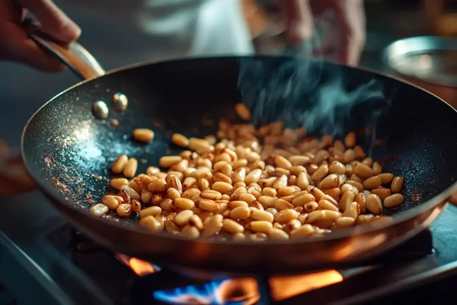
* **depth reading for the pile of pine nuts:** 41.5 cm
* **the toasted pine nut near 321,215 size along longest axis:** 1.7 cm
* **the toasted pine nut near 321,215 depth from viewpoint:** 36.7 cm
* **the pile of pine nuts length:** 17.0 cm
* **dist the pile of pine nuts near 252,184 to the toasted pine nut near 321,215:** 5.9 cm
